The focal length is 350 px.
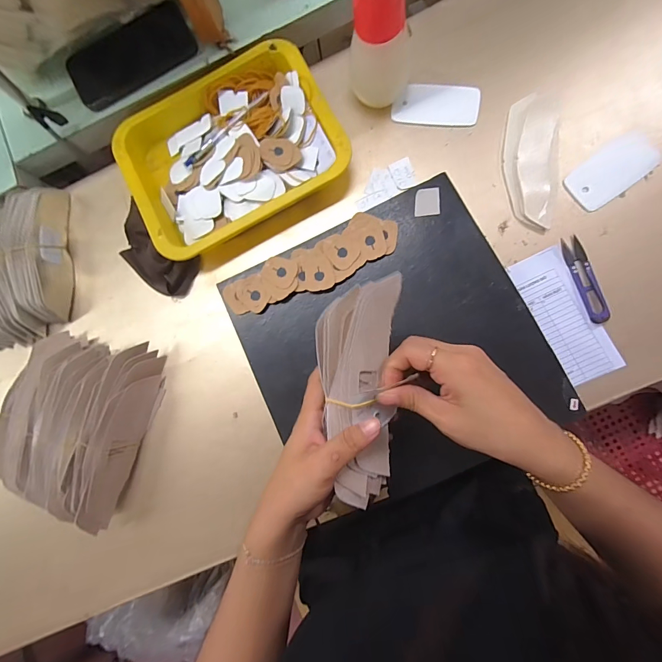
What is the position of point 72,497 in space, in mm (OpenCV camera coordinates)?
(-278, 179, 377)

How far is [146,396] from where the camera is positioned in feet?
1.389

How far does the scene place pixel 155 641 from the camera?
0.862 m

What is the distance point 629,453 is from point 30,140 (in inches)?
44.35

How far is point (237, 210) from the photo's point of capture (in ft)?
1.404

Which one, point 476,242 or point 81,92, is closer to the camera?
point 476,242

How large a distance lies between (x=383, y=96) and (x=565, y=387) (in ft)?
1.306

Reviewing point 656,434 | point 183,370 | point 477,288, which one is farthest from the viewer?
point 656,434

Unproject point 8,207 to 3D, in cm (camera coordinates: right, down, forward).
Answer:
(-39.5, -15.2, 43.1)

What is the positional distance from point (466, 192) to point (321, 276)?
0.203 metres

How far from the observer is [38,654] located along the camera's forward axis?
1.037 metres

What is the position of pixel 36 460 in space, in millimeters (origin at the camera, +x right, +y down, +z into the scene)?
(-315, 139, 375)

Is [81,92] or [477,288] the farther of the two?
[81,92]

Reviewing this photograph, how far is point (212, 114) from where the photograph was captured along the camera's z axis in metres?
0.452

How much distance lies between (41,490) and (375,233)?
45.9cm

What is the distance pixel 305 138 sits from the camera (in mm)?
423

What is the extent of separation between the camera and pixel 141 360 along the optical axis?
413 millimetres

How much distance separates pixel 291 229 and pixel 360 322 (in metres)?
0.223

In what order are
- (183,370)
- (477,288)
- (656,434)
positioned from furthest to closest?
1. (656,434)
2. (183,370)
3. (477,288)

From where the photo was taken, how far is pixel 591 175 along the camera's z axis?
403 millimetres

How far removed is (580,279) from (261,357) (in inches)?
14.55

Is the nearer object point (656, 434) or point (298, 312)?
point (298, 312)

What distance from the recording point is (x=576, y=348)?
15.35 inches
